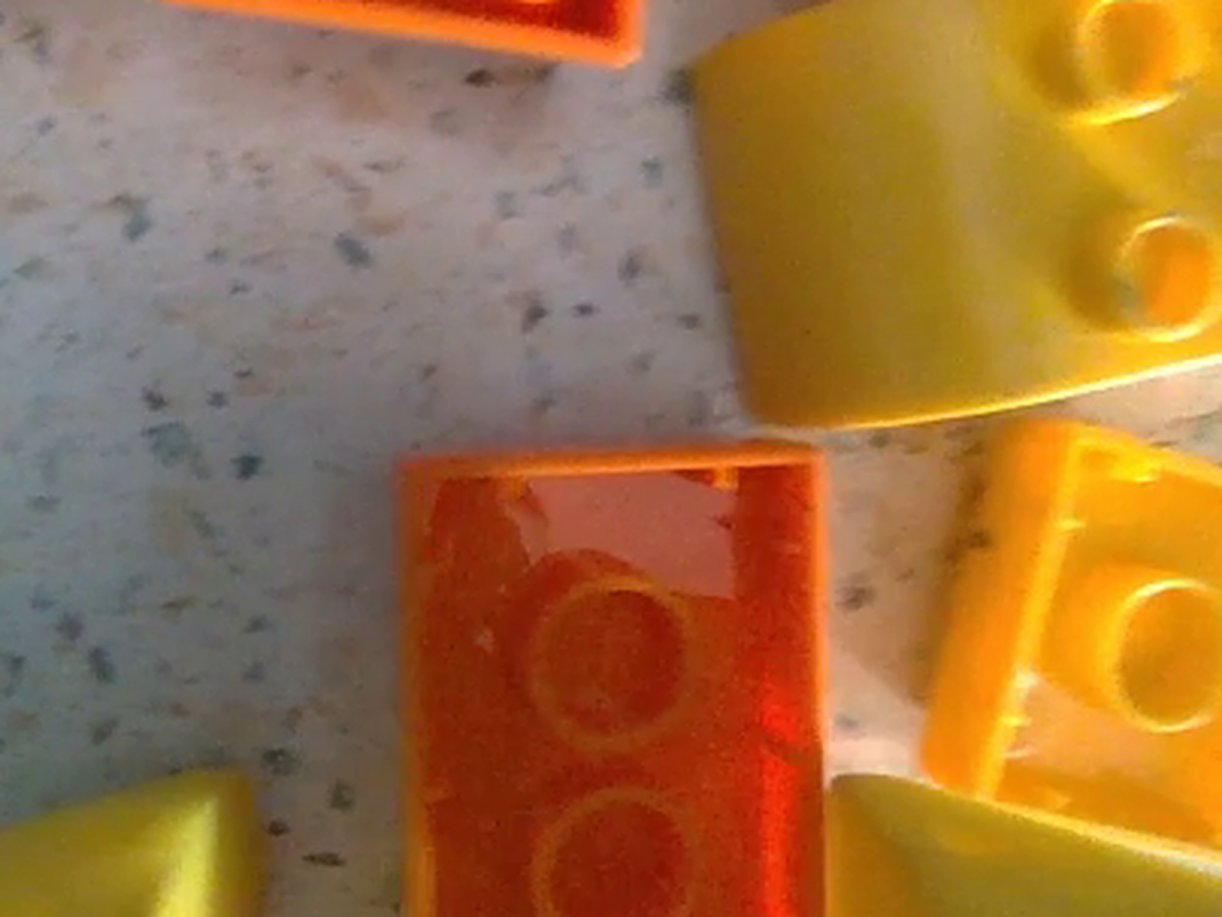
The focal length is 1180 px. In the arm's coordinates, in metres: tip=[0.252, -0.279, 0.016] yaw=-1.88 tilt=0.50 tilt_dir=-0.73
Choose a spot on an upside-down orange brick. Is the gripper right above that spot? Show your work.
Upside-down orange brick: pixel (612, 767)
Where the gripper would land: (536, 833)
Offset right in the image ~ 0.005 m
Offset up in the image ~ 0.006 m
Image right, in the arm's axes = (cos(yaw), sin(yaw)) = (cos(-1.88), sin(-1.88)) = (-0.304, -0.953)
Image up, in the arm's axes = (-sin(yaw), cos(yaw)) = (0.953, -0.304)
Move = offset right * image right + offset up * image up = 0.005 * (-0.304, -0.953) + 0.006 * (0.953, -0.304) = (0.004, -0.007) m
Target = tip + move = (0.252, -0.279) + (0.004, -0.007) = (0.256, -0.286) m
Length of the move = sqrt(0.004**2 + (-0.007)**2) = 0.008 m
Lined up (within 0.02 m)? 0.008 < 0.02, so yes
